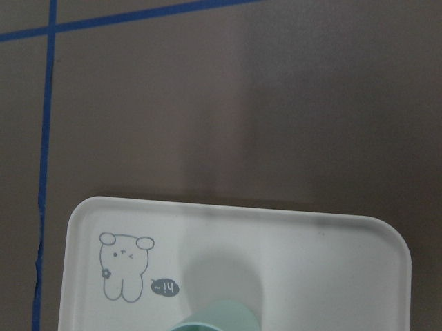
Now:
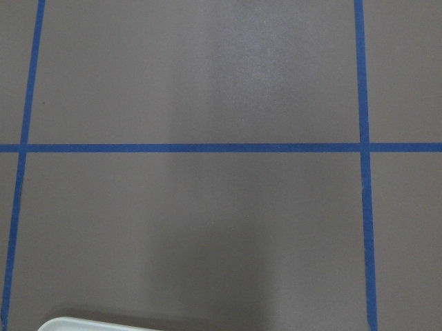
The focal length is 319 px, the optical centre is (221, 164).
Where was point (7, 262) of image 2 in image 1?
[42, 147]
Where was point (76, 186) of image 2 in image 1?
[107, 61]
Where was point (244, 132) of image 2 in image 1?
out of view
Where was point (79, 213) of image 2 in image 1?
[112, 89]
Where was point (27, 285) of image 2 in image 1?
[62, 170]
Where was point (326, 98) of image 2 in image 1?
out of view
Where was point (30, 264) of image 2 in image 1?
[65, 147]
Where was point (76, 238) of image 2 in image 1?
[109, 116]
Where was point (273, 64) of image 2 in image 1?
out of view
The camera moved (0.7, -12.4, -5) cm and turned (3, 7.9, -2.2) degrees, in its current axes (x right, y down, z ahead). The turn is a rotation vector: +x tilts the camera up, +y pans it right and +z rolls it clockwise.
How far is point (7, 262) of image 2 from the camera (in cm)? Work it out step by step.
Same point in image 1: (42, 147)
Lens distortion: small
Corrected for the turn = (42, 147) rotated by (-3, -7.9, 2.2) degrees = (-20, 155)
Parallax in y = 155 - 262 = -107 px
Pixels from centre = 155 - 164 = -9 px
Depth = (focal length * move down - pixels from centre * move ahead) / parallax = (319 * (-12.4) - (-9) * (-5)) / (-107) = (-3955.6 - 45) / (-107) = -4000.6 / (-107) = 37.4 cm
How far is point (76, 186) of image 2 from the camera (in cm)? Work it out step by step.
Same point in image 1: (107, 61)
Lens distortion: small
Corrected for the turn = (107, 61) rotated by (-3, -7.9, 2.2) degrees = (61, 68)
Parallax in y = 68 - 186 = -118 px
Pixels from centre = 68 - 164 = -96 px
Depth = (focal length * move down - pixels from centre * move ahead) / parallax = (319 * (-12.4) - (-96) * (-5)) / (-118) = (-3955.6 - 480) / (-118) = -4435.6 / (-118) = 37.6 cm
